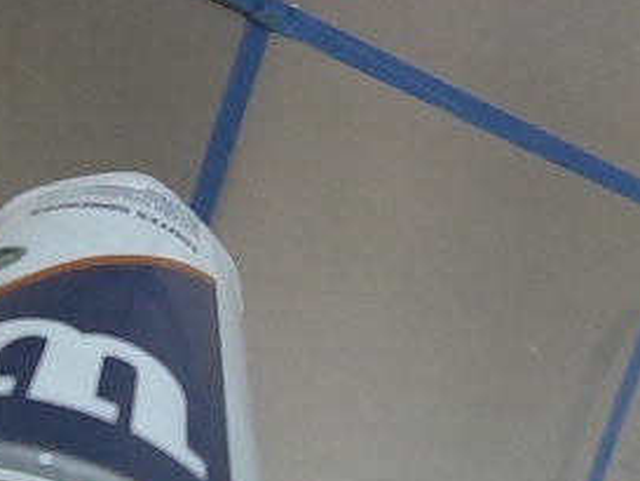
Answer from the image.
Q1. Quick one: depth of pixel column 303, row 416? [inches] Leave out the unit.
A1. 16.4

Q2. depth of pixel column 423, row 163
[inches] Leave out the unit.
A2. 16.9

Q3. What's the front-to-back distance from pixel column 120, row 292 to pixel column 535, row 411, relative to the camera? [inches] Leave out the unit.
A3. 12.1

Q4. Which has the lower depth value, pixel column 132, row 59 or pixel column 69, row 193?
A4. pixel column 69, row 193

Q5. Pixel column 638, row 364 is how far from the camera? [inches] Leave out the unit.
A5. 20.5

Q6. Please determine how far apart pixel column 535, row 411 and pixel column 303, row 416 are. [inches] Leave out the unit.
A6. 4.8

